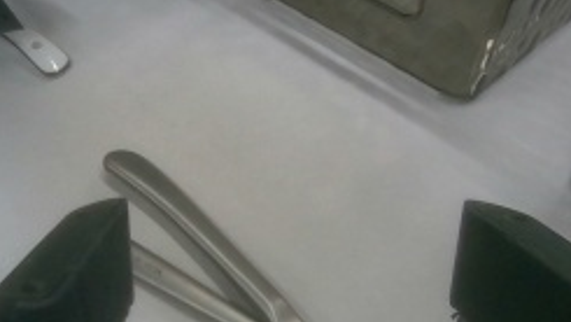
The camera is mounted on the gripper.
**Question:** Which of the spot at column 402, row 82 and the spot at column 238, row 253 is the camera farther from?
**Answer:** The spot at column 402, row 82.

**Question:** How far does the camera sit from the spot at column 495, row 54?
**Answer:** 23.6 cm.

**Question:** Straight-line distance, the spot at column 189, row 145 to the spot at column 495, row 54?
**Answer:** 14.4 cm.

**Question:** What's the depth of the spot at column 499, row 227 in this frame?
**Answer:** 8.9 cm.

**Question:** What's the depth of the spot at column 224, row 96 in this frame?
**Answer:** 25.9 cm.

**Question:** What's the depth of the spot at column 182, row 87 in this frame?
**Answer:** 26.3 cm.

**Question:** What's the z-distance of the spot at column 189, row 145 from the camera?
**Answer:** 23.7 cm.

